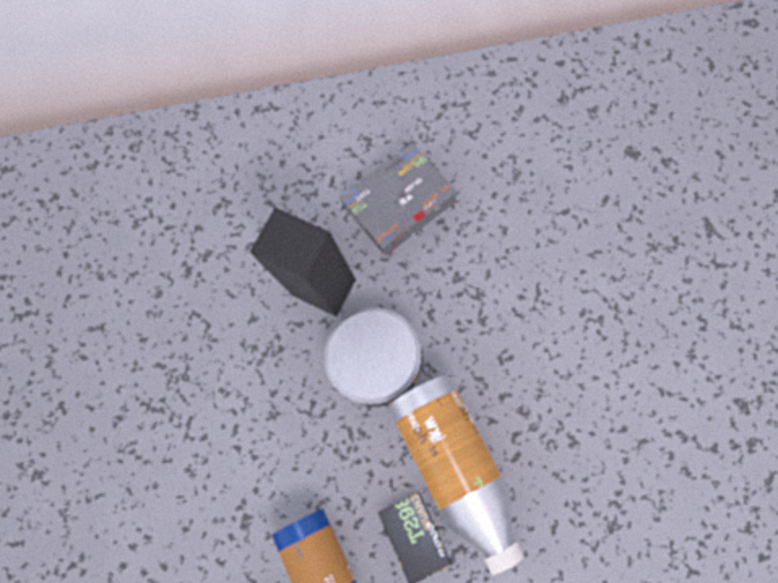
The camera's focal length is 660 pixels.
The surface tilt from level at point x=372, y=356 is 0 deg.
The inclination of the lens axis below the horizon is 74 deg.
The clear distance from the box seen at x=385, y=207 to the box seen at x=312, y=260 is 3.5 centimeters.
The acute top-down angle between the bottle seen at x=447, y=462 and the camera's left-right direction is 63 deg.
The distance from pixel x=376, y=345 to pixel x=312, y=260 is 11.4 centimeters.
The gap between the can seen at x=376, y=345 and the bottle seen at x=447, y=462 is 0.4 centimeters.
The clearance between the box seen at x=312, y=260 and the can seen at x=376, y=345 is 1.3 centimeters.
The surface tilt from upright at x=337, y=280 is 0 deg.
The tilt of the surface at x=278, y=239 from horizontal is 0 deg.
